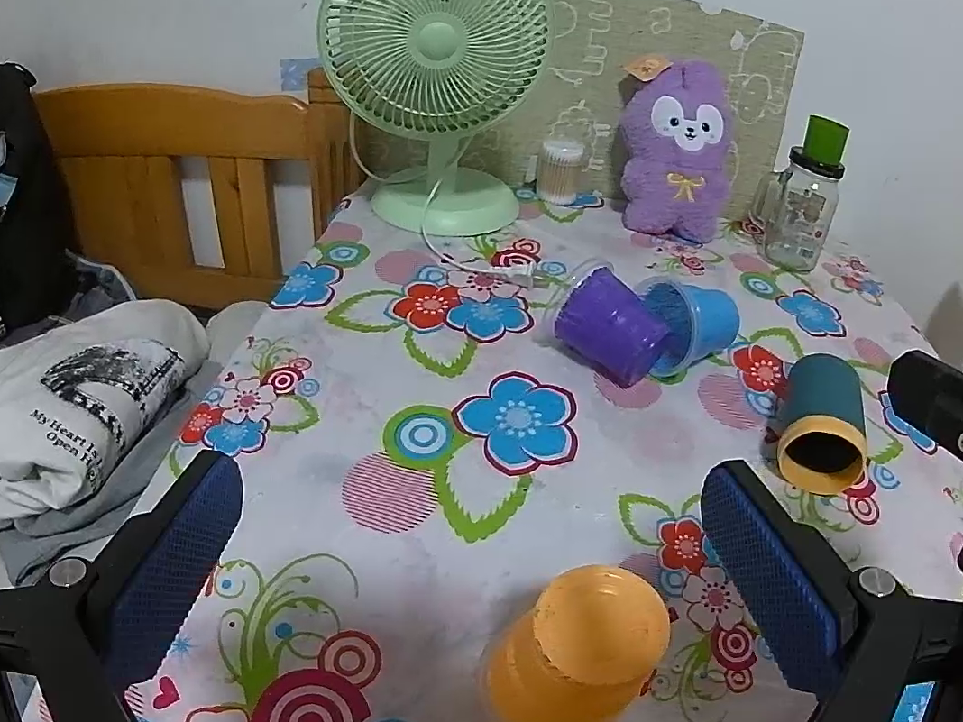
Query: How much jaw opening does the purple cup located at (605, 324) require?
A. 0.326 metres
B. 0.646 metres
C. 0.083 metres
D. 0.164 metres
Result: C
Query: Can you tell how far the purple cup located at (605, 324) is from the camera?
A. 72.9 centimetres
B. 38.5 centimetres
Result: B
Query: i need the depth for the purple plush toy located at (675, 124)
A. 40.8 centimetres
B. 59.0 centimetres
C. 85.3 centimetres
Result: B
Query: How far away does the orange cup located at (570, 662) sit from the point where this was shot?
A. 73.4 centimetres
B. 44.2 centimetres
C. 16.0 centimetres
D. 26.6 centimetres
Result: C
